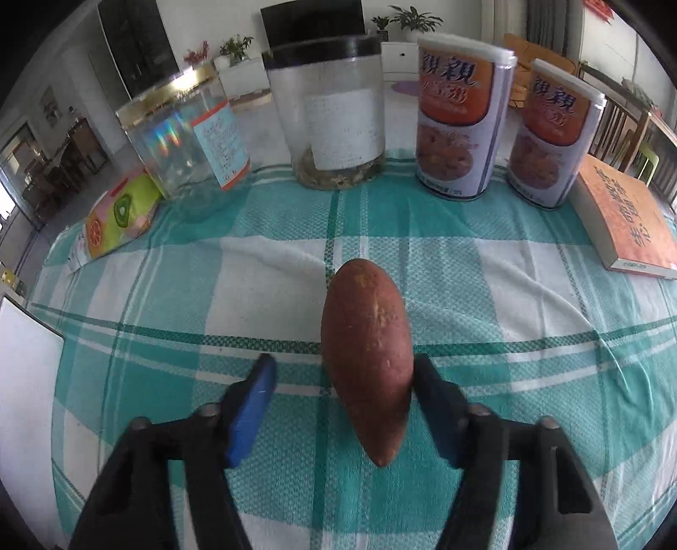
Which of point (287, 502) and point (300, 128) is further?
point (300, 128)

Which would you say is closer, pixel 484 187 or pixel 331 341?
pixel 331 341

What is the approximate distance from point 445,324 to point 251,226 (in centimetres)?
14.6

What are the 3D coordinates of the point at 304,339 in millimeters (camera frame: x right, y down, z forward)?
(-20, 25, 133)

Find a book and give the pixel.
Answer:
[626,220]

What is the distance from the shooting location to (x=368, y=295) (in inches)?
3.94

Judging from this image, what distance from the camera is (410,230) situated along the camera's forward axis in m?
0.162

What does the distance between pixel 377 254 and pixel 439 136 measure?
8.7 cm

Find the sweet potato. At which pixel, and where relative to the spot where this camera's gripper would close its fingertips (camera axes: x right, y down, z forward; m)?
(367,359), offset (0.008, -0.012, -0.040)

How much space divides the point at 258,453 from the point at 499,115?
220 millimetres

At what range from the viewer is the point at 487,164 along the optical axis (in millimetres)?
136

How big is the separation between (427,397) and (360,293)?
0.157 feet

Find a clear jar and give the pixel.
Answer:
(186, 135)

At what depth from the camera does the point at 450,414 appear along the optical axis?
7.1 cm

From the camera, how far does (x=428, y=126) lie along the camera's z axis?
0.136 m

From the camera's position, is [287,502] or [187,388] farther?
[187,388]

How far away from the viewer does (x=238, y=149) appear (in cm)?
17.5

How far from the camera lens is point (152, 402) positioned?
0.398ft

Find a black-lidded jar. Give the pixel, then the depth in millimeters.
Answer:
(330, 114), 131 millimeters

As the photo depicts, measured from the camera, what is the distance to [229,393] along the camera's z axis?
0.082 m

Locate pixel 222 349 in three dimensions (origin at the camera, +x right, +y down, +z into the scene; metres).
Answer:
(-0.069, 0.033, 0.135)
